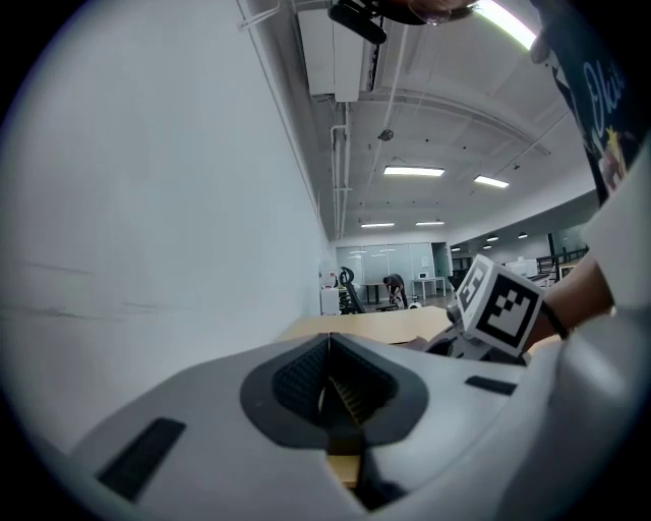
Weighing the spot at pixel [344, 199] against the spot at pixel [385, 261] for camera distance, the nearer is the spot at pixel [344, 199].
The camera sees the spot at pixel [436, 264] at a depth of 16.5 ft.
The photo places the spot at pixel [336, 216] at a depth of 12.5 ft.
In this image, the depth of the spot at pixel [372, 171] is roughly 8.1 ft.
Measured in 3D, the distance from the spot at pixel [344, 199] to the spot at pixel [372, 171] is 2.7 ft.
